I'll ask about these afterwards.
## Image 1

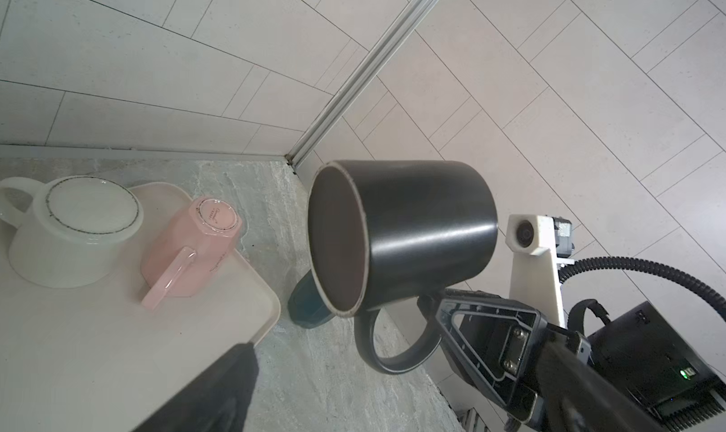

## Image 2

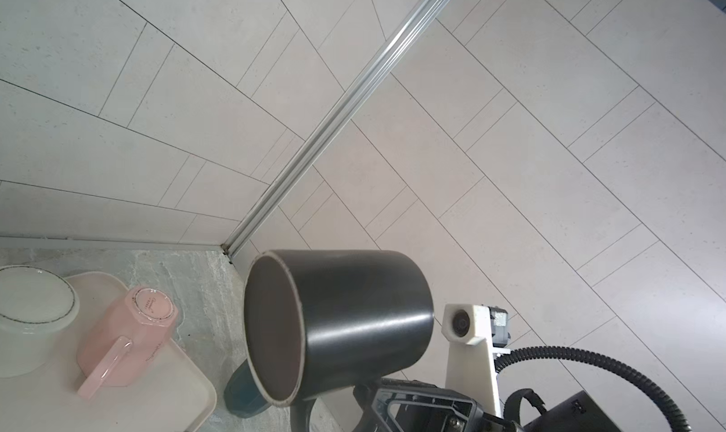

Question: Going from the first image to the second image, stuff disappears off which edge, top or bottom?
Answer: bottom

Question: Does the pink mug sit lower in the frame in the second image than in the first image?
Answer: yes

